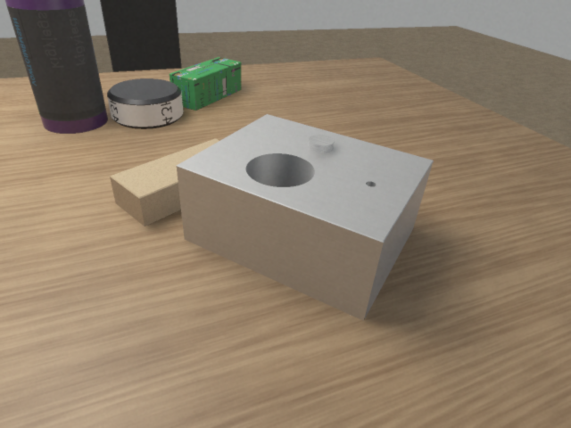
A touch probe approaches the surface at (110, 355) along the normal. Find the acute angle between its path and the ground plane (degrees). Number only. 90
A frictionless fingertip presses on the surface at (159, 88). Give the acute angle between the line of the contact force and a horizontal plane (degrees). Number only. 90
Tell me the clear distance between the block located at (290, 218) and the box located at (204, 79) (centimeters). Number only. 19
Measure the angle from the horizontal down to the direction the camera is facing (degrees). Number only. 35
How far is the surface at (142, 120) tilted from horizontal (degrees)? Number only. 90
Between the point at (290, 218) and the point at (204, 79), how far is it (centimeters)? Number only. 34
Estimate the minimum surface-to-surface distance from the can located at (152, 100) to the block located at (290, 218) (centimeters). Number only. 16
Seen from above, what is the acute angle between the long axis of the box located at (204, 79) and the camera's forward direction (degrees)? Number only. 27
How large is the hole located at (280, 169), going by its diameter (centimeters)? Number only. 5
